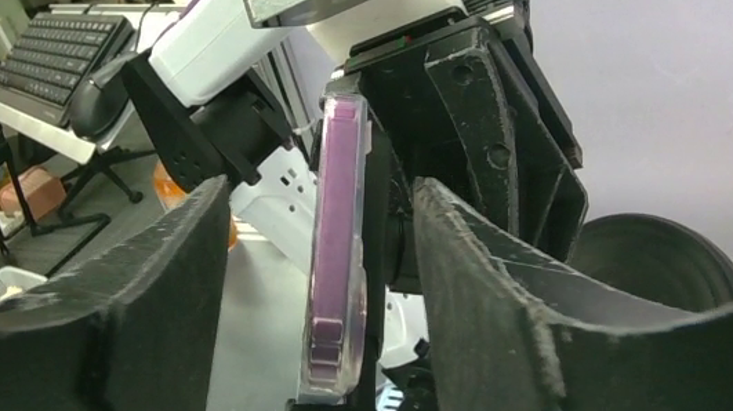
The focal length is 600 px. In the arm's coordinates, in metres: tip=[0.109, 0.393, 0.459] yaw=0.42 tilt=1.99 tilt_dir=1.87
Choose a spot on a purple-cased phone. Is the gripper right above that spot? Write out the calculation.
Purple-cased phone: at (340, 231)
Going straight down, the gripper lands at: (322, 190)
Gap right in the image: about 0.003 m
Gap up in the image: about -0.007 m
Image right, in the arm's axes = (cos(yaw), sin(yaw)) = (cos(0.42), sin(0.42)) = (0.913, 0.408)
Image up, in the arm's axes = (-sin(yaw), cos(yaw)) = (-0.408, 0.913)
Move = gap right * image right + gap up * image up = 0.003 * (0.913, 0.408) + (-0.007) * (-0.408, 0.913) = (0.006, -0.005) m
New position = tip + move = (0.109, 0.393) + (0.006, -0.005) = (0.115, 0.388) m
Length of the move = sqrt(0.006^2 + (-0.005)^2) = 0.008 m
Lined up (within 0.02 m)? 0.008 < 0.02, so yes
